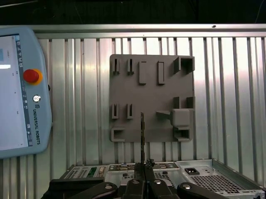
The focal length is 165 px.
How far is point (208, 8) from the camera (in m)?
1.257
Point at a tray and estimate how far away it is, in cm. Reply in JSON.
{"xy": [149, 95], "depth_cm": 40.8}
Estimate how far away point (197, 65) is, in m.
0.423
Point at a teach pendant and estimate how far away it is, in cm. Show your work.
Pixel: (20, 91)
Opposite edges: (25, 26), (25, 154)
Size in pixels = 154 − 26 = 128 px
Actual size ≈ 29.2 cm
Distance from the camera = focal length × actual size / size in pixels = 165 × 29.2 / 128 = 37.6 cm
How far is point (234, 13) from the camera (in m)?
1.269
